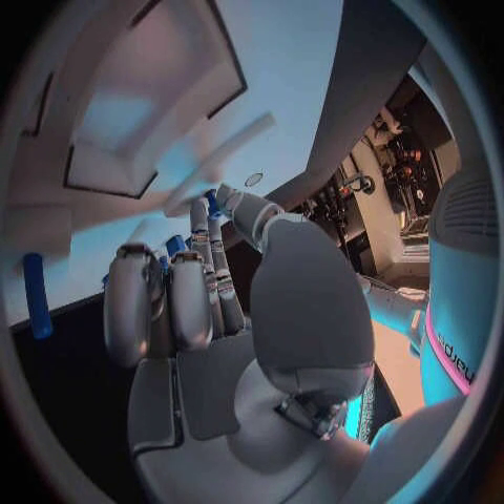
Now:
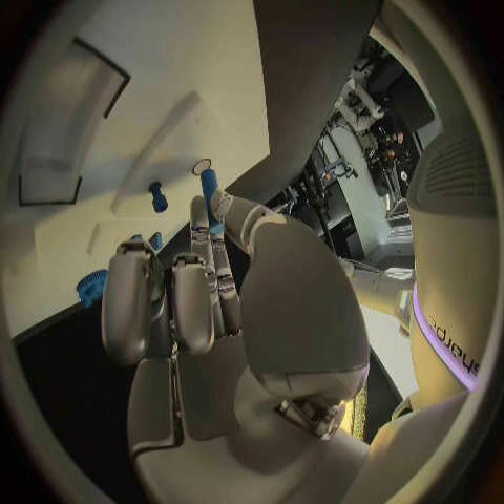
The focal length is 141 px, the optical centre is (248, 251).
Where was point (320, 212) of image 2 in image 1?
[339, 226]
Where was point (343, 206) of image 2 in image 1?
[359, 221]
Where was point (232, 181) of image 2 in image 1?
[269, 192]
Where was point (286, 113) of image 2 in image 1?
[327, 137]
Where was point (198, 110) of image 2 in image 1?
[267, 129]
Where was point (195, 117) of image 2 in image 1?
[263, 134]
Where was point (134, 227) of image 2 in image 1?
[176, 227]
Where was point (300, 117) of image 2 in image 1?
[337, 140]
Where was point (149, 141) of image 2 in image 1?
[220, 148]
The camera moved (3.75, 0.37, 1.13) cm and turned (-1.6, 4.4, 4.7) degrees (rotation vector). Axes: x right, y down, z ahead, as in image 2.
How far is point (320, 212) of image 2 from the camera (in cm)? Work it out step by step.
In image 1: (339, 226)
Lens distortion: too large to triangulate
Depth ≈ 55.1 cm
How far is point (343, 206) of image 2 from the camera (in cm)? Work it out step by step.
In image 1: (359, 221)
Lens distortion: too large to triangulate
Depth ≈ 131.9 cm
